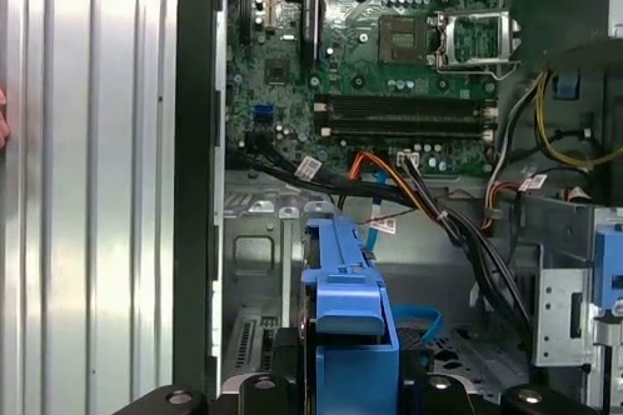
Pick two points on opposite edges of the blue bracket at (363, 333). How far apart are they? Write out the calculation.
True size ≈ 2.0 cm
Endpoints: (319, 337), (396, 331)
Apparent size = √((396 − 319)² + (337 − 331)²) = 77 px
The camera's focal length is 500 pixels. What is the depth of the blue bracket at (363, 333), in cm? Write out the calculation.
Depth = focal length × true size / apparent size = 500 × 2.0 / 77 = 13.0 cm
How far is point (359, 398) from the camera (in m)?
0.12
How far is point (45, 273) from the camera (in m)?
0.45
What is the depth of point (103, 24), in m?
0.44
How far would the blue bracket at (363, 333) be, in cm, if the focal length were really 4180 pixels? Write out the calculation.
Depth = focal length × true size / apparent size = 4180 × 2.0 / 77 = 108.6 cm
